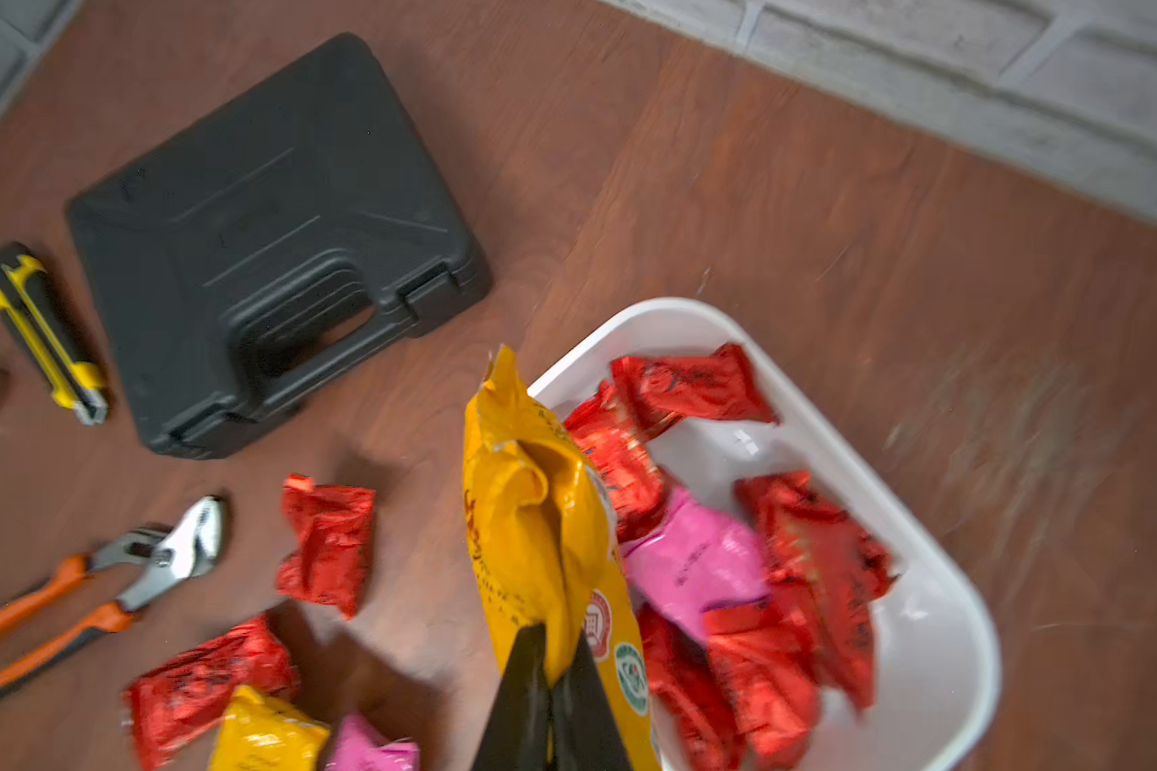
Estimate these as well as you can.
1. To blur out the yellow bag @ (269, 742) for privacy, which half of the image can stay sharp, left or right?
Right
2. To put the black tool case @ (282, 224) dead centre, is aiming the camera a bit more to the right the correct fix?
No
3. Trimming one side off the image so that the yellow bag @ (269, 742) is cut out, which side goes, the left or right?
Left
